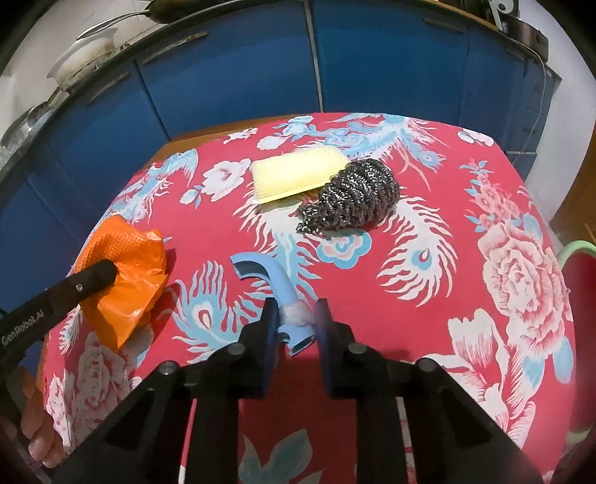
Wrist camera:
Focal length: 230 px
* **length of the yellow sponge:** 8.2 centimetres
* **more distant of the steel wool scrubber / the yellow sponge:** the yellow sponge
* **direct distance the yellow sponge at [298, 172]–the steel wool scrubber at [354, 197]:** 6.2 centimetres
